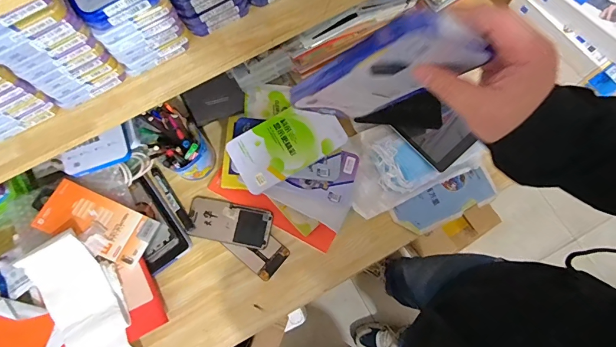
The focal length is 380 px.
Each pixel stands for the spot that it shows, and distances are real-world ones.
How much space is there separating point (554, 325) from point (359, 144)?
416mm

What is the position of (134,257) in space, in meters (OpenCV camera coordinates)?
(-0.311, 0.151, 0.677)

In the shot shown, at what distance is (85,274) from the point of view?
2.110 ft

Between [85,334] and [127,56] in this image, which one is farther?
[85,334]

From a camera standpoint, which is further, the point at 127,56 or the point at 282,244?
the point at 282,244

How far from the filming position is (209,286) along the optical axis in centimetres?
70.4

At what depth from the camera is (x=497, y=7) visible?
0.26m

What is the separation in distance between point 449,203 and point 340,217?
0.721 feet

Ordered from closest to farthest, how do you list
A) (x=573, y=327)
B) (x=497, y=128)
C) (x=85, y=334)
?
(x=497, y=128), (x=573, y=327), (x=85, y=334)

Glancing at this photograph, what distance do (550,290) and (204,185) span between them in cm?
60.1

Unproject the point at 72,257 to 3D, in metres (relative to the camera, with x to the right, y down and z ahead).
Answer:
(-0.396, 0.141, 0.635)

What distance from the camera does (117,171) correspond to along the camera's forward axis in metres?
0.72

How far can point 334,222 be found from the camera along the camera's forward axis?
0.69 metres

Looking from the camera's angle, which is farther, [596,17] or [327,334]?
[327,334]

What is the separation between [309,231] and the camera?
0.71 m

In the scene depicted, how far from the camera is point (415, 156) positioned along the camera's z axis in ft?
2.37

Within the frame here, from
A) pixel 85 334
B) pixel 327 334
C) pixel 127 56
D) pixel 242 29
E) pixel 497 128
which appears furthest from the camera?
pixel 327 334

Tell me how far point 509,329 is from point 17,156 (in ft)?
2.26

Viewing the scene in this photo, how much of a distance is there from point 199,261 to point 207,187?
142mm

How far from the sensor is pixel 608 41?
671mm

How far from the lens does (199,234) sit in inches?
28.74

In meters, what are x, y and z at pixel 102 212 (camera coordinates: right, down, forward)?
(-0.370, 0.070, 0.681)

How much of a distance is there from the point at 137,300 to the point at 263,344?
46.9 cm
